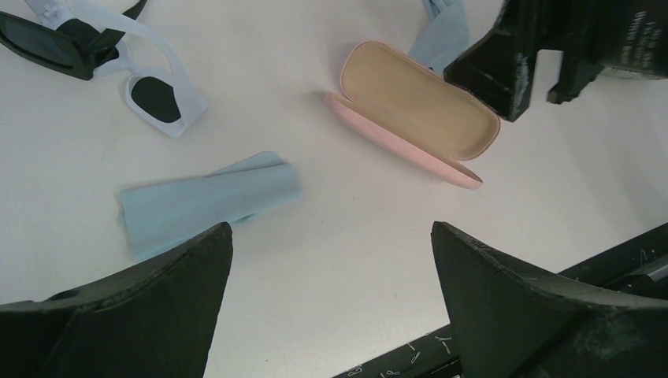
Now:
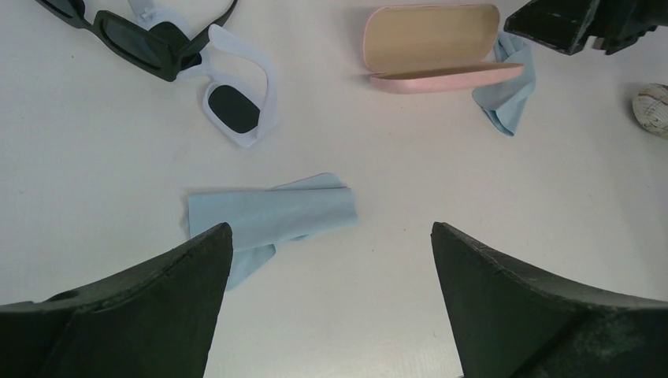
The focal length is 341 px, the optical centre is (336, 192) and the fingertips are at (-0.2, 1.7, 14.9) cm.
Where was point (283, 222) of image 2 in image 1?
[224, 206]
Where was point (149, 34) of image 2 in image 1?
[54, 32]
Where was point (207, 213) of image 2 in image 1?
[144, 207]
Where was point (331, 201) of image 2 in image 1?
[272, 178]
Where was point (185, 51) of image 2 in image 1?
[96, 46]
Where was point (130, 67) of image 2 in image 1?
[39, 69]
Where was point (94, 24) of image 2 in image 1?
out of view
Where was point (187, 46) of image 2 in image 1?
[97, 40]
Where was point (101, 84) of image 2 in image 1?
[9, 91]
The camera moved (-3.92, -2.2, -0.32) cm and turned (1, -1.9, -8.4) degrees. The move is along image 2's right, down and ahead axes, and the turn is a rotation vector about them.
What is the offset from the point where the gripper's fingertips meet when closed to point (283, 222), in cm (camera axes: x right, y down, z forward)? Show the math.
In image 1: (224, 206)
Lens distortion: small
Corrected for the turn = (224, 206) rotated by (-1, 1.9, 8.4) degrees = (235, 196)
Parallax in x = 235 - 283 = -48 px
Pixels from centre = 235 - 336 = -101 px
Depth = (focal length × move right - pixels from centre × move ahead) / parallax = (341 × (-3.92) - (-101) × (-0.32)) / (-48) = (-1336.72 - 32.32) / (-48) = -1369.04 / (-48) = 28.5 cm
Right of the camera = (x - centre x) × depth / focal length = (283 - 336) × 28.5 / 341 = -4.4 cm
Down from the camera = (y - centre y) × depth / focal length = (222 - 192) × 28.5 / 341 = 2.5 cm
From the fingertips = (right, down, depth) - fingertips = (-4.4, 2.5, 28.5) - (-0.2, 1.7, 14.9) = (-4.2, 0.8, 13.6) cm
Between the fingers? no
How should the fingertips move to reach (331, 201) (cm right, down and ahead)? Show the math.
In image 1: (272, 178)
Lens distortion: small
Corrected for the turn = (272, 178) rotated by (-1, 1.9, 8.4) degrees = (286, 176)
Parallax in x = 286 - 331 = -45 px
Pixels from centre = 286 - 336 = -50 px
Depth = (focal length × move right - pixels from centre × move ahead) / parallax = (341 × (-3.92) - (-50) × (-0.32)) / (-45) = (-1336.72 - 16) / (-45) = -1352.72 / (-45) = 30.1 cm
Right of the camera = (x - centre x) × depth / focal length = (331 - 336) × 30.1 / 341 = -0.4 cm
Down from the camera = (y - centre y) × depth / focal length = (201 - 192) × 30.1 / 341 = 0.8 cm
From the fingertips = (right, down, depth) - fingertips = (-0.4, 0.8, 30.1) - (-0.2, 1.7, 14.9) = (-0.2, -0.9, 15.2) cm
Between the fingers? no
